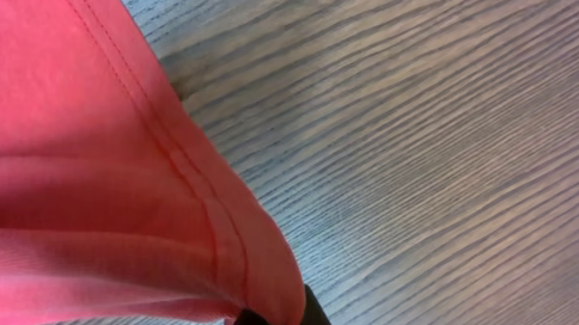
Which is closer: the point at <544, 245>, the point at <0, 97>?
point at <0, 97>

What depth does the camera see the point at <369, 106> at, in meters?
0.204

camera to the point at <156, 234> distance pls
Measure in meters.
0.186

